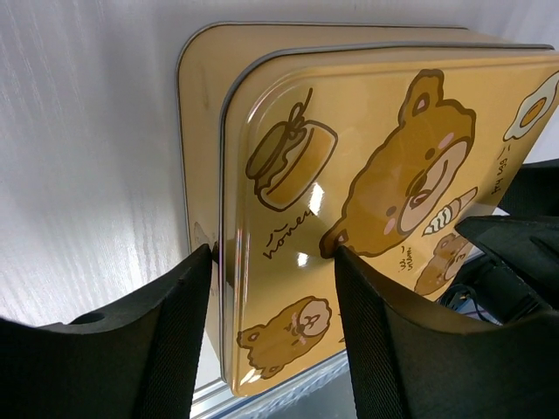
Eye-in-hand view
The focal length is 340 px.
more distant of the spot at pixel (234, 202) / the spot at pixel (506, 117)	The spot at pixel (506, 117)
farther item, the spot at pixel (189, 141) vs the spot at pixel (445, 175)	The spot at pixel (445, 175)
depth at the spot at pixel (148, 389)	2.9 inches
